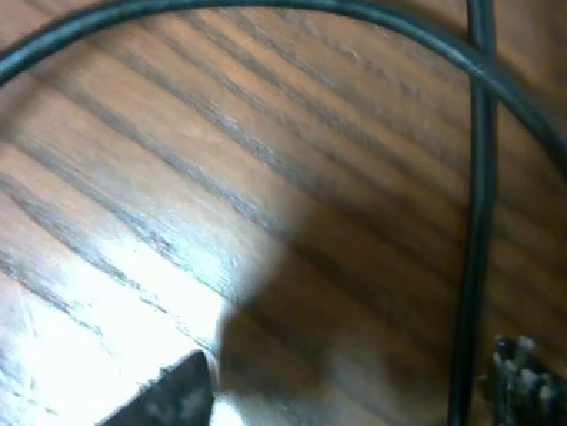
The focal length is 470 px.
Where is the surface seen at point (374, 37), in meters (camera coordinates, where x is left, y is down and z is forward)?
(-0.019, -0.036, 0.093)

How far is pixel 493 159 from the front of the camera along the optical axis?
92 mm

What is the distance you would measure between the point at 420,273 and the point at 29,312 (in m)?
0.087

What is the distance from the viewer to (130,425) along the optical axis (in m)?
0.068

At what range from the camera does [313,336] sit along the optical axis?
101 millimetres

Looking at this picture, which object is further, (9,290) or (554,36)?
(9,290)

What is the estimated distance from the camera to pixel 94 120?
0.103 m

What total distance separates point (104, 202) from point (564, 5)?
0.104 meters

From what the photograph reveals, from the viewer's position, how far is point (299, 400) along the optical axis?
103 mm

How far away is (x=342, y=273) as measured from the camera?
99mm

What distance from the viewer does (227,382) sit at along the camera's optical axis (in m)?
0.105

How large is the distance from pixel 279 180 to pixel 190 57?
0.031 m

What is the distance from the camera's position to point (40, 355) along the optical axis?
110mm

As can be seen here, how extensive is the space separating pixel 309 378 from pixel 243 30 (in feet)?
0.247

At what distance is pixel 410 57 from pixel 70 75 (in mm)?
71

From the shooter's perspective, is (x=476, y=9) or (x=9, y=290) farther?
(x=9, y=290)

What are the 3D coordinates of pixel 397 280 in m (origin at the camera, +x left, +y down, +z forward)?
(-0.025, 0.015, 0.097)

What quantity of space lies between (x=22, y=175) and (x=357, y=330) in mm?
80

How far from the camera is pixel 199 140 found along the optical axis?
3.95 inches

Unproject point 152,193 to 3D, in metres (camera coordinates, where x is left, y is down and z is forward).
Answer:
(0.027, -0.004, 0.103)
